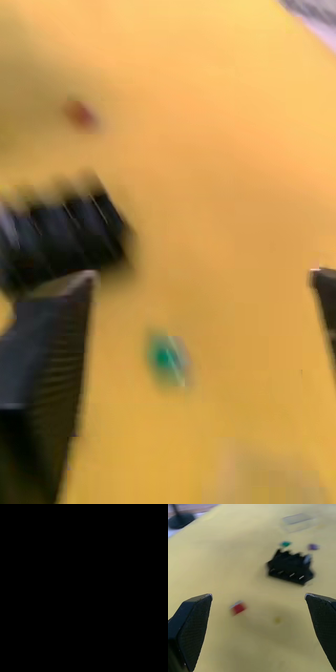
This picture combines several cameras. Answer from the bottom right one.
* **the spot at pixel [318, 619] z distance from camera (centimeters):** 8.7
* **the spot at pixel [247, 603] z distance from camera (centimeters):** 20.5
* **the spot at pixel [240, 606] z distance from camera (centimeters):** 19.8
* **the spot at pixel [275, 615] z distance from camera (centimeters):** 18.2
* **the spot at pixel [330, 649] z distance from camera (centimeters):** 7.5
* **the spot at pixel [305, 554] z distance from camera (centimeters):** 26.8
